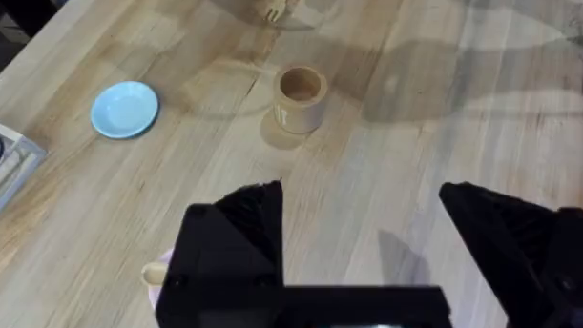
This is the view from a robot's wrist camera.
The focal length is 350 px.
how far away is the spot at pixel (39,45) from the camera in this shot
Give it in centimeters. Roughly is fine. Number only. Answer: 47
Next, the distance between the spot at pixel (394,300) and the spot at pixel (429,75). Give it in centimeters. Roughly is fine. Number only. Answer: 41
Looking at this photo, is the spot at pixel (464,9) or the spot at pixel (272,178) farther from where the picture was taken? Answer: spot at pixel (464,9)
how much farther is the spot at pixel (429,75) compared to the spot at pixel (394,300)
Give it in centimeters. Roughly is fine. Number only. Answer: 35
